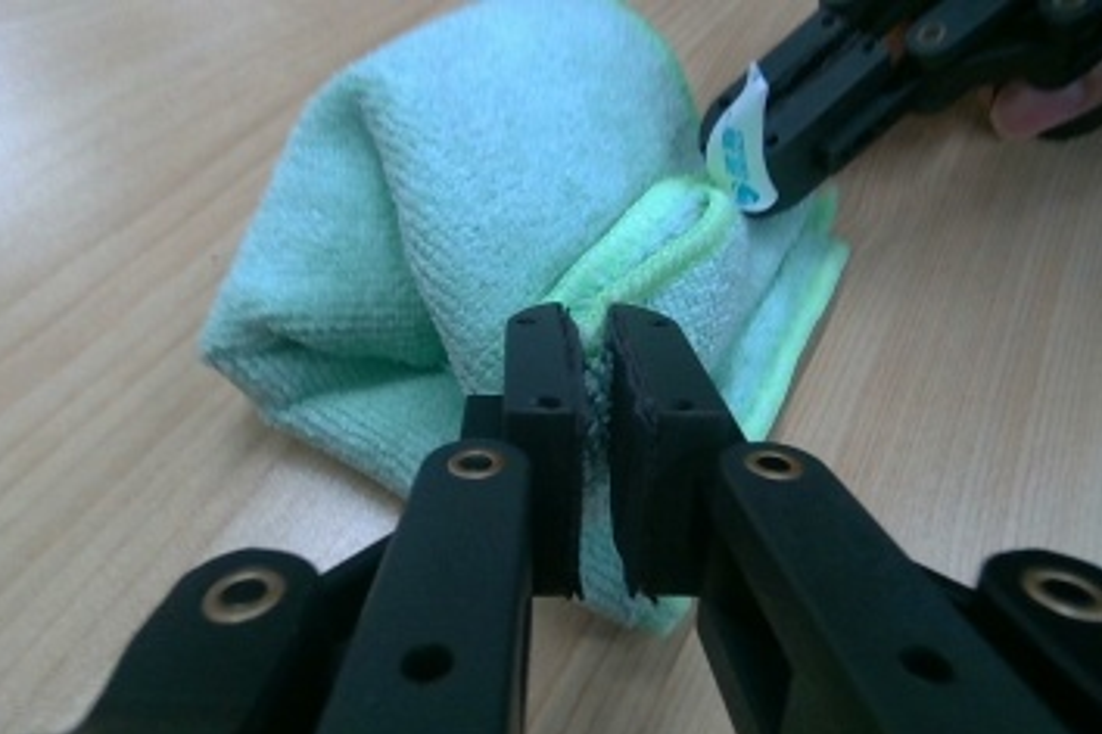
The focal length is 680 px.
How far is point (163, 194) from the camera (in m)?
0.17
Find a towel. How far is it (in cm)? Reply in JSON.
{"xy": [490, 188], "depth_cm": 12.4}
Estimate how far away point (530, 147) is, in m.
0.13
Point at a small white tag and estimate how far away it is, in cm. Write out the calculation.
Position in the image: (736, 144)
Endpoints: (708, 141), (764, 136)
Apparent size = √((764 - 708)² + (141 - 136)²) = 56 px
Actual size ≈ 1.2 cm
Distance from the camera = focal length × actual size / apparent size = 680 × 1.2 / 56 = 14.6 cm
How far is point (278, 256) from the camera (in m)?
0.12
